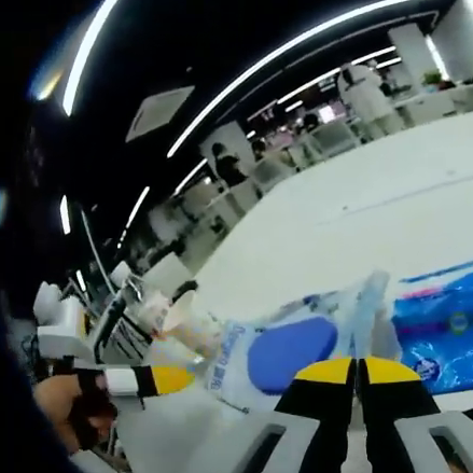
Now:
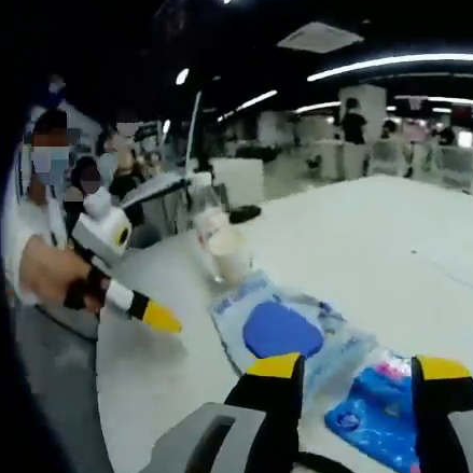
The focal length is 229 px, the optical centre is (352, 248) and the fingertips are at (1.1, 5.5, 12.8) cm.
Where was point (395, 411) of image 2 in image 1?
[463, 321]
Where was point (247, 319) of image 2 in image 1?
[247, 368]
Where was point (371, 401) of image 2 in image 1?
[430, 331]
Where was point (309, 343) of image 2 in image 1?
[322, 336]
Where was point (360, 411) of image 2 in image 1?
[426, 350]
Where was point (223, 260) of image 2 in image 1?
[183, 329]
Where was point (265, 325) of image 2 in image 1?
[268, 358]
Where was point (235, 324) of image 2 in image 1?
[240, 382]
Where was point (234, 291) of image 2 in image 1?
[218, 355]
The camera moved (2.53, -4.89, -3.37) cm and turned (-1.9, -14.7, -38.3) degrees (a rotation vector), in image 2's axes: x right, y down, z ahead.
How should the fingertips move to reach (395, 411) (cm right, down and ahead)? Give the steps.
Match in image 1: (463, 321)
Lens distortion: large, but it mostly cancels out here
With the camera's turn undone = (463, 321) rotated by (1.9, 14.7, 38.3) degrees = (459, 402)
Shift in x = 459 − 395 = 64 px
Pixels from centre = 459 − 352 = 107 px
Depth = (focal length × move right − pixels from centre × move ahead) / shift = (229 × 2.53 − 107 × (-3.37)) / 64 = (579.37 − (-360.59)) / 64 = 939.96 / 64 = 14.7 cm
Right of the camera ≈ 3.5 cm
Down from the camera ≈ 13.0 cm
Offset = (right, down, depth) − fingertips = (3.5, 13.0, 14.7) − (1.1, 5.5, 12.8) = (2.4, 7.5, 1.9) cm
If I closed now, would that point be between the fingertips? no
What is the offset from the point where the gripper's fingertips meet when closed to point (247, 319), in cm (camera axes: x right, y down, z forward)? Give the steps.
Match in image 1: (247, 368)
Lens distortion: too large to triangulate
Depth by eye ≈ 25.9 cm
Right of the camera ≈ -13.4 cm
Down from the camera ≈ 9.0 cm
Offset = (right, down, depth) − fingertips = (-13.4, 9.0, 25.9) − (1.1, 5.5, 12.8) = (-14.5, 3.5, 13.1) cm
If I closed now, would that point be between the fingertips? no
